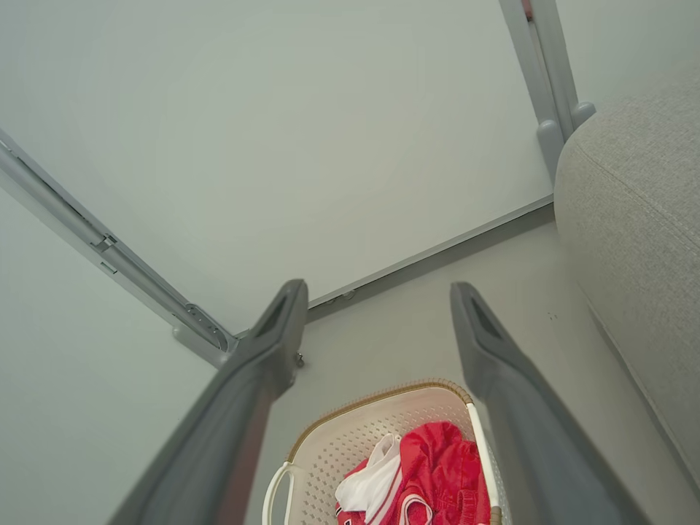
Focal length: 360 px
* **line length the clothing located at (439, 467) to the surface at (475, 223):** 51.6 cm
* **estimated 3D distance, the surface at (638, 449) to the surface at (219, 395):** 54.6 cm
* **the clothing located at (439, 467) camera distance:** 45.9 cm
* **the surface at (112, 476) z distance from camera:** 65.4 cm
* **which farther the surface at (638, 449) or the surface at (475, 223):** the surface at (475, 223)
